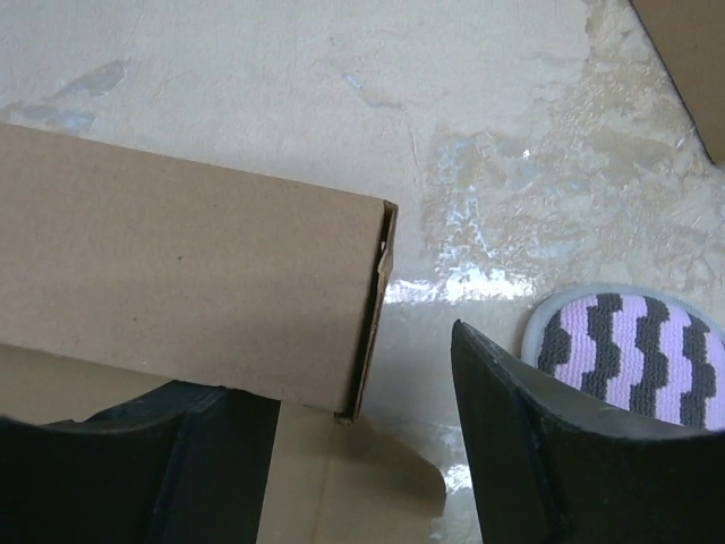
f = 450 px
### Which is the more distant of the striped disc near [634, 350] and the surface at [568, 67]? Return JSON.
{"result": "surface at [568, 67]"}

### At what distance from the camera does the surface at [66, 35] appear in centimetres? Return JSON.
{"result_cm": 20.6}

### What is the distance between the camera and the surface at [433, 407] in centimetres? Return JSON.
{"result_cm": 18.4}

